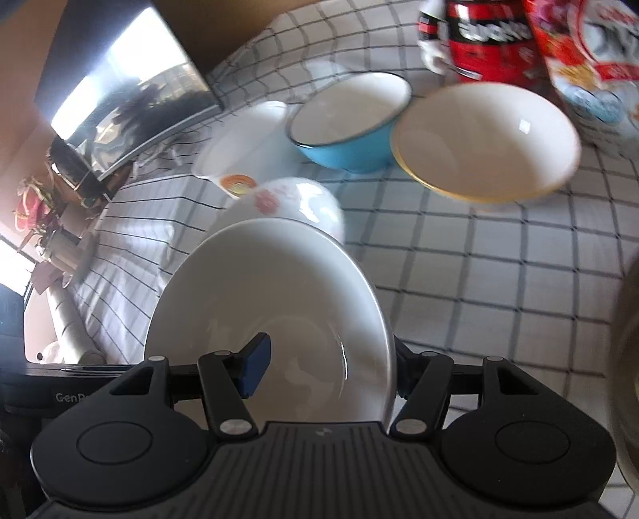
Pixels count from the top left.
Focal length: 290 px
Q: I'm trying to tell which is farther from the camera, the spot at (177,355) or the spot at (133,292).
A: the spot at (133,292)
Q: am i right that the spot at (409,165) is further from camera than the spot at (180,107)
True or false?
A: false
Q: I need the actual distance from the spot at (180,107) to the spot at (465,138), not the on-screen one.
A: 45.5 cm
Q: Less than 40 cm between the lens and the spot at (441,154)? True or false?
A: true
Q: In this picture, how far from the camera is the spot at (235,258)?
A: 16.8 cm
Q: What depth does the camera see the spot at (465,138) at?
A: 23.5 cm
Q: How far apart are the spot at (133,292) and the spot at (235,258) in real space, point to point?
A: 39.4 cm
